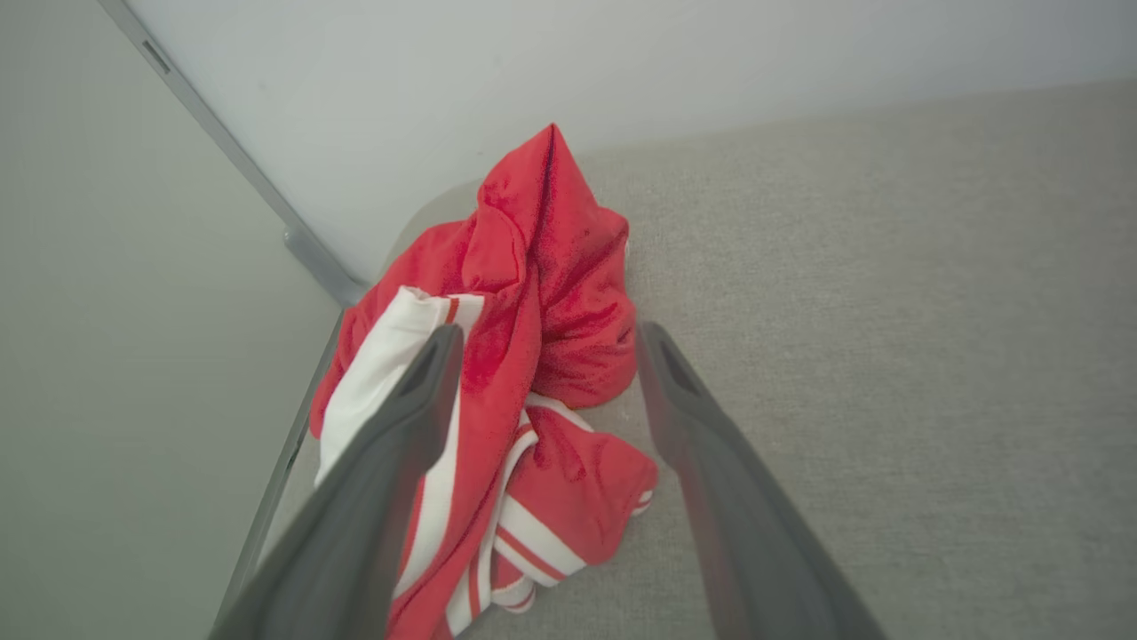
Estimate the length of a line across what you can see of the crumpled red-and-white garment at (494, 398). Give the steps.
True size ≈ 18.5 cm
Edge pixels: (432, 227), (561, 581)
Size in the image = sqrt((561 - 432)^2 + (581 - 227)^2) = 377 px
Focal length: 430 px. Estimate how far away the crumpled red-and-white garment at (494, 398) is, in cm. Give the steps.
Depth = focal length * true size / size in the image = 430 * 18.5 / 377 = 21.1 cm
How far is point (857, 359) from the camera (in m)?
0.202
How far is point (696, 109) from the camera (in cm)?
50.0
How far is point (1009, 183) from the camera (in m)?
0.248
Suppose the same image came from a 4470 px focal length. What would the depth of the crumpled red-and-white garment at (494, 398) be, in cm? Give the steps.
Depth = focal length * true size / size in the image = 4470 * 18.5 / 377 = 219.4 cm
